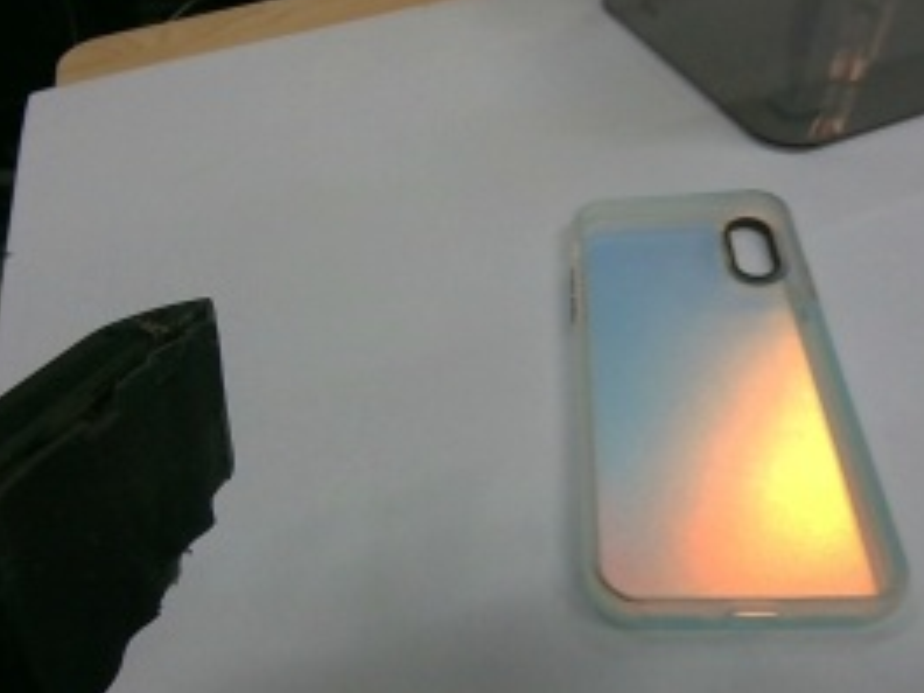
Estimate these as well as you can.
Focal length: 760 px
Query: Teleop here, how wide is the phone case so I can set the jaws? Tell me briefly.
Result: Just about 0.075 m.
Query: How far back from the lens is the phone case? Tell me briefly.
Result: About 0.194 m.
